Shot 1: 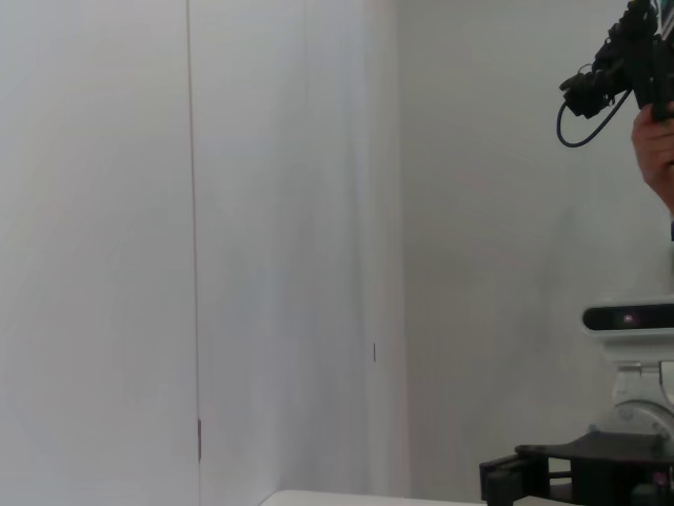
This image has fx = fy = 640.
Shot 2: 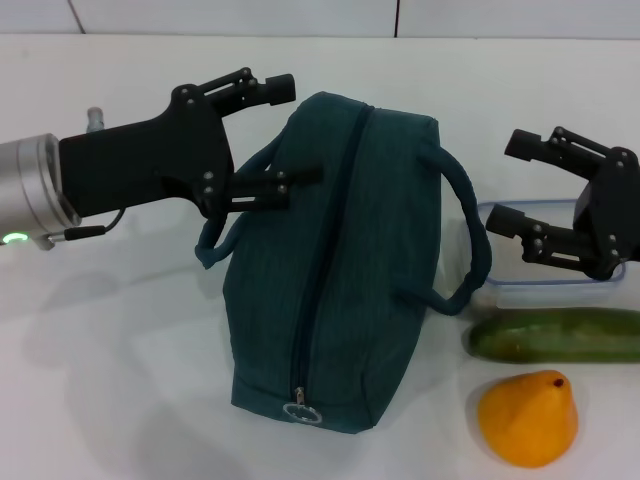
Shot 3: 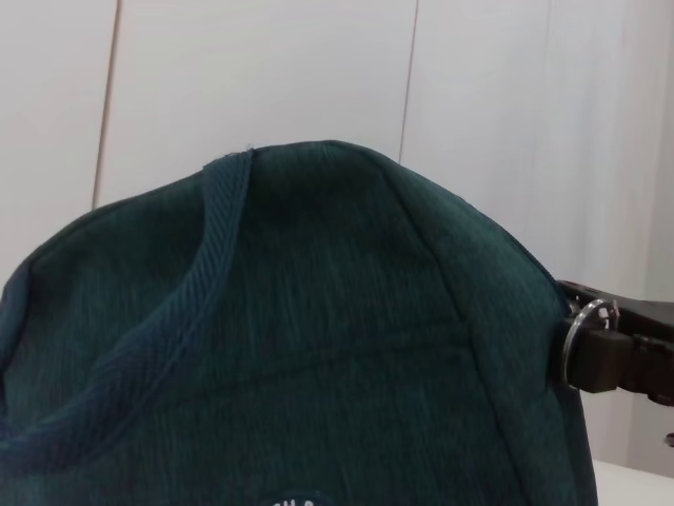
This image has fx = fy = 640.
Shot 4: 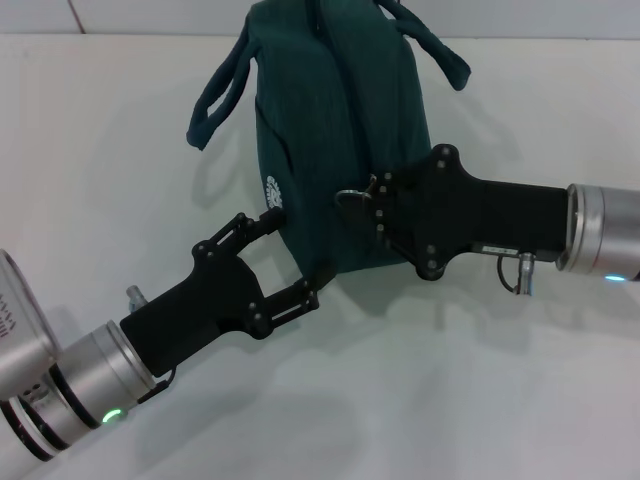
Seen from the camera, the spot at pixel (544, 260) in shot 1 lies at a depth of 1.58 metres.
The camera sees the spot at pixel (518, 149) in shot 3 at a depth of 0.96 metres.
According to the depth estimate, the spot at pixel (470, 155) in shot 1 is 1.63 metres from the camera.
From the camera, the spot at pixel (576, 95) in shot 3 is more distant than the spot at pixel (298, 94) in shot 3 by 0.49 metres.
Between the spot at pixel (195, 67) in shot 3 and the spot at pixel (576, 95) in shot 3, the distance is 0.79 metres.
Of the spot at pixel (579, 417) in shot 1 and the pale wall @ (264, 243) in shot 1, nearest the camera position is the pale wall @ (264, 243) in shot 1.
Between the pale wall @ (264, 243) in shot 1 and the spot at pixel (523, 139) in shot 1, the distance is 0.98 metres.
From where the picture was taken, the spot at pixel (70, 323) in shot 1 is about 0.52 metres away.
